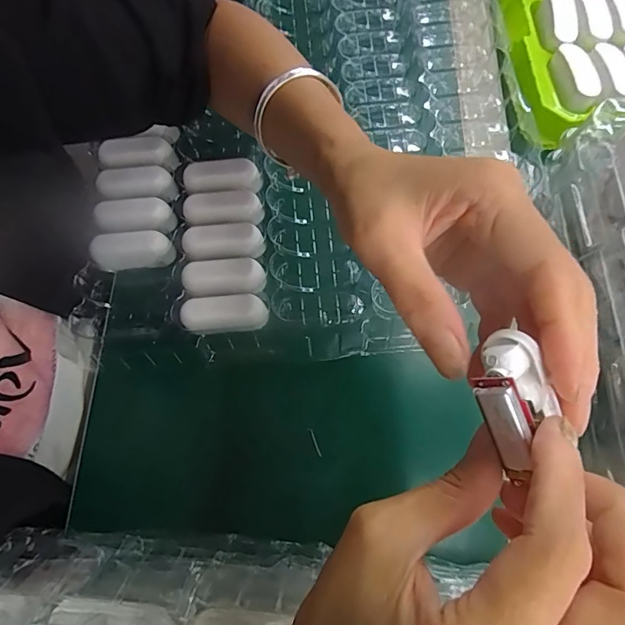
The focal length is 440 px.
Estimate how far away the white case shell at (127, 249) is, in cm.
35.3
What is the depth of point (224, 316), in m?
0.326
